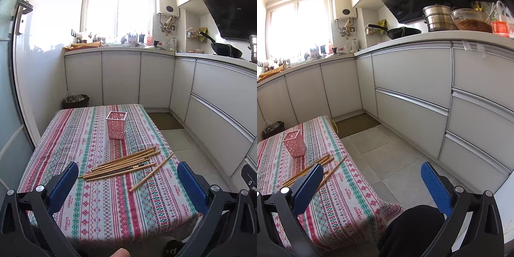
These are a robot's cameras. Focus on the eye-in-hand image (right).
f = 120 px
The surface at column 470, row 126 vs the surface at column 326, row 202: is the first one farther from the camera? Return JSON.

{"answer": true}

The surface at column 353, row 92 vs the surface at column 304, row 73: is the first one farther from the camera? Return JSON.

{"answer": true}

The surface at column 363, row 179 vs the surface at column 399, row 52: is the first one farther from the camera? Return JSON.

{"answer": false}

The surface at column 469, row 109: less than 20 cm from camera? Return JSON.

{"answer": false}

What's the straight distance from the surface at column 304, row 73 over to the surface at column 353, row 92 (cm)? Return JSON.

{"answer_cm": 61.3}

